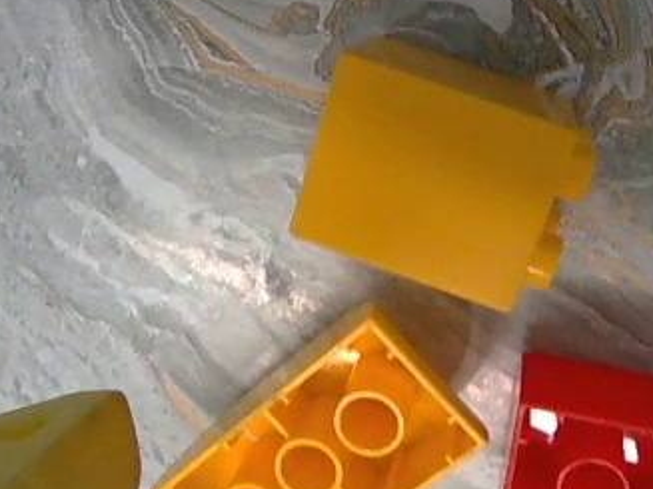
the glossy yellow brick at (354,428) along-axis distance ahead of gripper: 4 cm
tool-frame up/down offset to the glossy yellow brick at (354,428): Down by 4 cm
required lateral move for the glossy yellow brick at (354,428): Left
